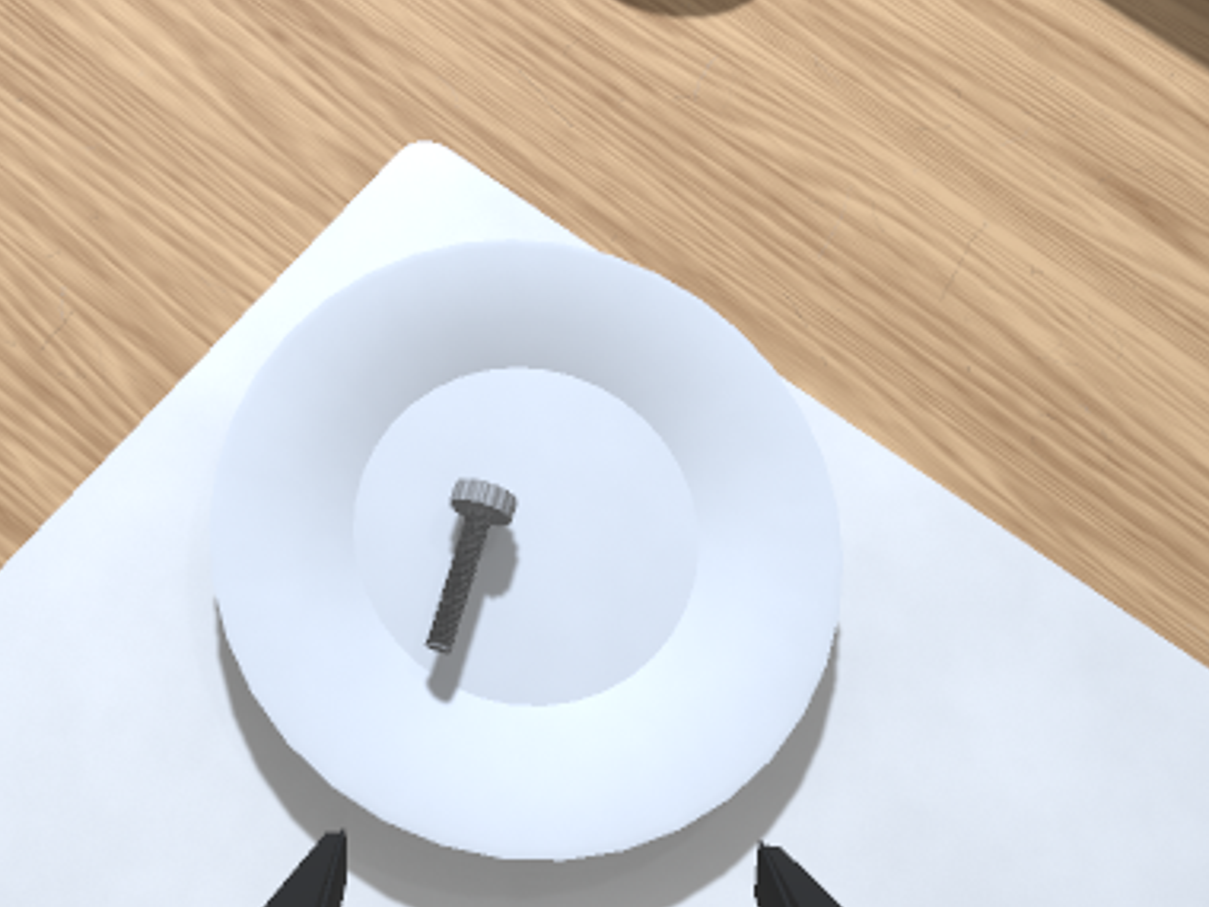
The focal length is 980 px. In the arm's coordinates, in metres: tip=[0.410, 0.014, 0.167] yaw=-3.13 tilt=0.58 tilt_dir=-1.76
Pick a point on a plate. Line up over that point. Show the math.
Plate: pixel (574, 606)
Going straight down, the gripper lands at: (477, 840)
Offset right in the picture: about 0.029 m
Offset up in the picture: about 0.065 m
Picture right, in the arm's axes = (cos(yaw), sin(yaw)) = (cos(-3.13), sin(-3.13)) = (-1.000, -0.012)
Picture up, in the arm's axes = (-sin(yaw), cos(yaw)) = (0.012, -1.000)
Move = offset right * picture right + offset up * picture up = 0.029 * (-1.000, -0.012) + 0.065 * (0.012, -1.000) = (-0.028, -0.065) m
New position = tip + move = (0.410, 0.014) + (-0.028, -0.065) = (0.382, -0.051) m
Length of the move = sqrt((-0.028)^2 + (-0.065)^2) = 0.071 m
Lined up to begin with (within 0.02 m)? 0.071 >= 0.02, so no
